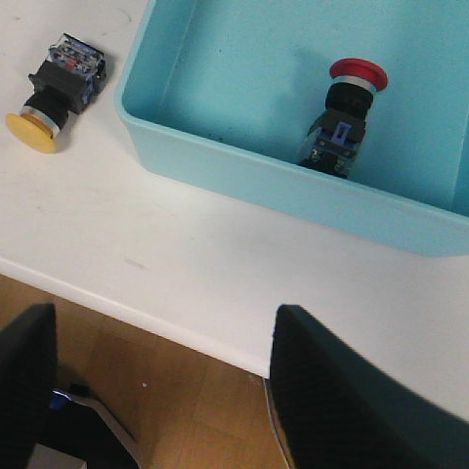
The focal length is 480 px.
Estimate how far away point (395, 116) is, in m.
0.348
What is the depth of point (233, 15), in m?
0.363
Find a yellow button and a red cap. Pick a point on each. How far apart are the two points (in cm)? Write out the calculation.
Yellow button: pixel (26, 131), depth ≈ 32.1 cm
Red cap: pixel (355, 67), depth ≈ 31.3 cm
Gap across the image ≈ 21.9 cm
Depth gap = 32.1 - 31.3 = 0.8 cm
Distance = √(gap across the image² + depth gap²) = √(21.9² + 0.8²) = 21.9 cm
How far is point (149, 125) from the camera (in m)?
0.243
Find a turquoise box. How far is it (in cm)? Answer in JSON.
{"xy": [227, 80], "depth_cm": 35.3}
